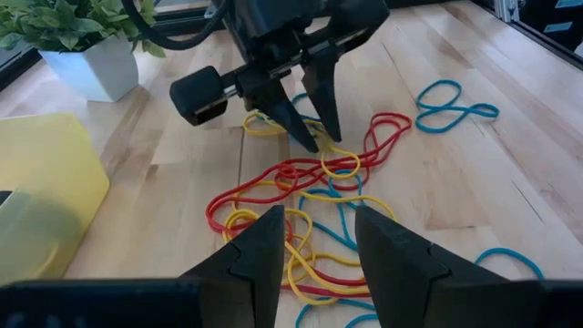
In order to align with the translucent yellow bin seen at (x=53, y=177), should the arm translate left or right? Reply in plain English.
To reach the translucent yellow bin, the hand has to go left.
Along the gripper's pointing direction, how far is the fingertip plane from the translucent yellow bin? Answer in cm. Reply in plain English.
Along the tool axis, the translucent yellow bin sits beyond the tool tip by 8.2 cm.
